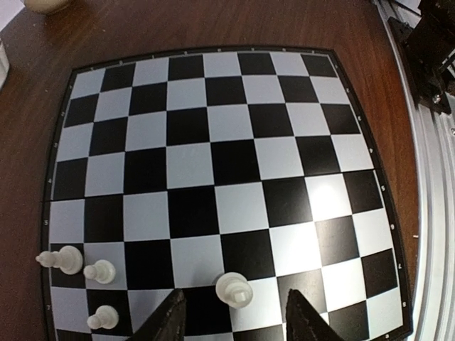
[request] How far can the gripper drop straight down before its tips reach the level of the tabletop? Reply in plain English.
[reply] The drop is 61 mm.
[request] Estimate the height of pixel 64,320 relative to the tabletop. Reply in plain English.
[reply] Its height is 16 mm.
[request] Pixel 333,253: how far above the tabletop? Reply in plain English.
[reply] Its height is 16 mm.
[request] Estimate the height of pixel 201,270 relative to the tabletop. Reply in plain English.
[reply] Its height is 17 mm.
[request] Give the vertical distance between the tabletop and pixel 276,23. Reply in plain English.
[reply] Its height is 0 mm.
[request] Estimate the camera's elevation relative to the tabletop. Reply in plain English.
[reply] The camera is at 167 mm.
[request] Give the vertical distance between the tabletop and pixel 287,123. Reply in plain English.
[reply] Its height is 17 mm.
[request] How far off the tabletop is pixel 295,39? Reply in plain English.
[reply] Its height is 0 mm.
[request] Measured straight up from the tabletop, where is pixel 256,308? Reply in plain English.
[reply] It's 17 mm up.
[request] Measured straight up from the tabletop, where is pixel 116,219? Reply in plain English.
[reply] Its height is 17 mm.
